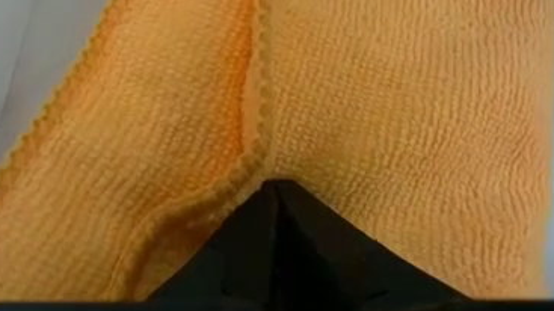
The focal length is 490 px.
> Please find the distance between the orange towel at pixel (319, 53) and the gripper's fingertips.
~3.6 cm
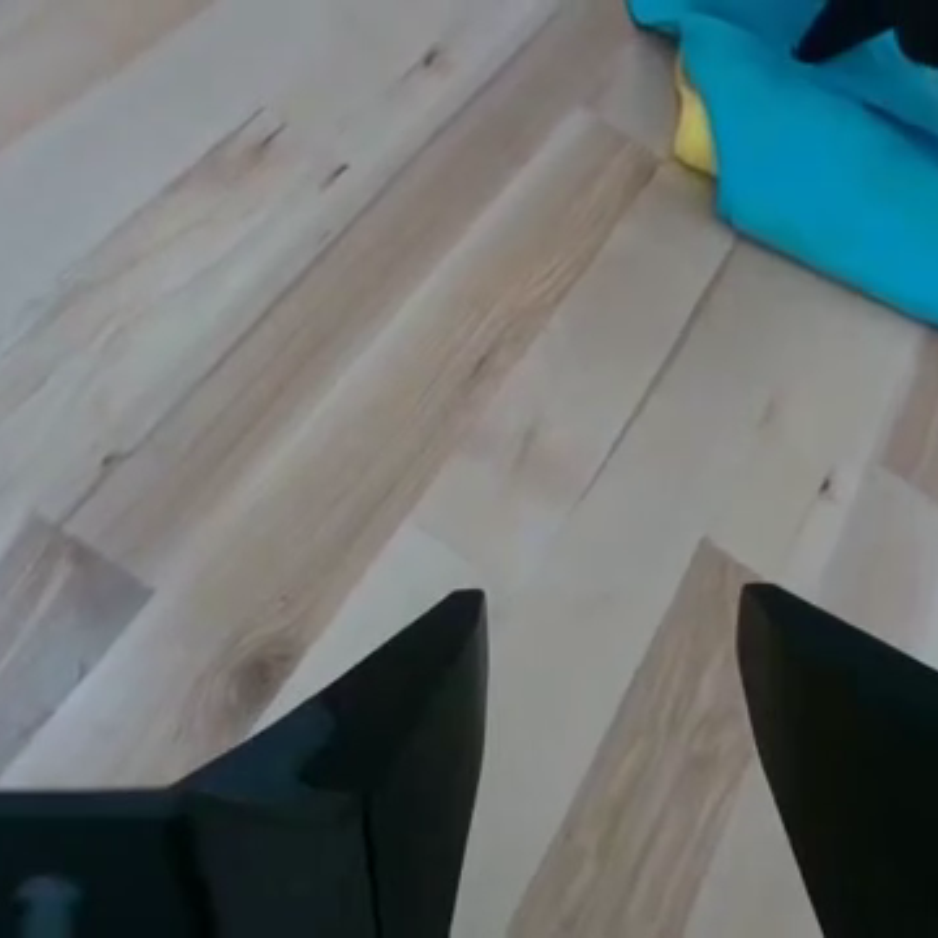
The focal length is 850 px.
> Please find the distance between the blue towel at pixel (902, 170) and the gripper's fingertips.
~34.9 cm
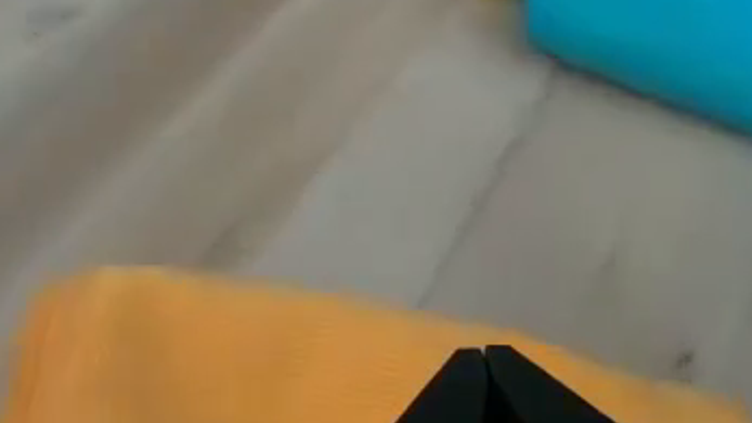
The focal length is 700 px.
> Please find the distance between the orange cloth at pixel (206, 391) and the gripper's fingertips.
~7.3 cm
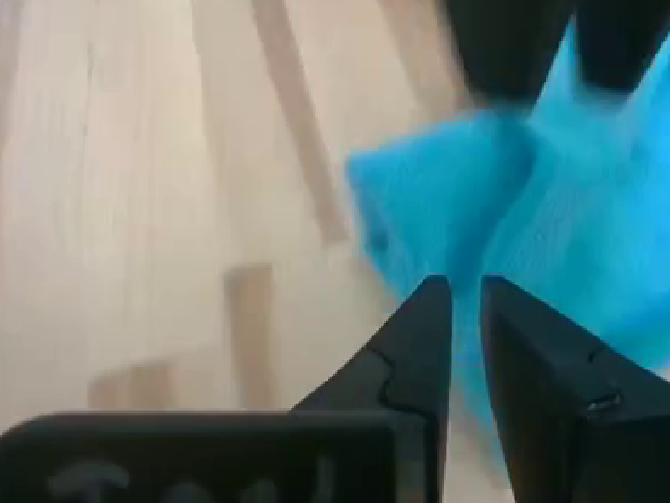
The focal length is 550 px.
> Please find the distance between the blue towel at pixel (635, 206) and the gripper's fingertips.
~12.8 cm
